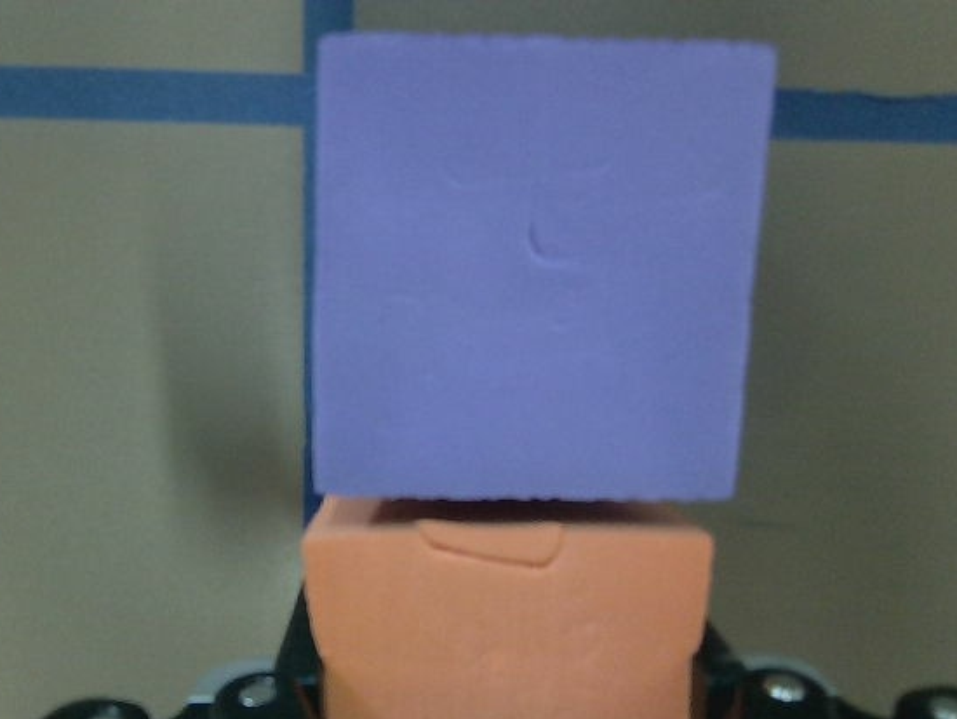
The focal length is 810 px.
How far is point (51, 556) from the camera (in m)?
0.172
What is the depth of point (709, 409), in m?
0.103
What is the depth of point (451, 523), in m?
0.118
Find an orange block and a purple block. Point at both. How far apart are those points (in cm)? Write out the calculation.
Orange block: pixel (507, 662), depth ≈ 11.9 cm
Purple block: pixel (542, 262), depth ≈ 10.1 cm
Gap in the image plane ≈ 5.5 cm
Depth gap = 11.9 - 10.1 = 1.8 cm
Straight-line distance = √(gap in the image plane² + depth gap²) = √(5.5² + 1.8²) = 5.8 cm
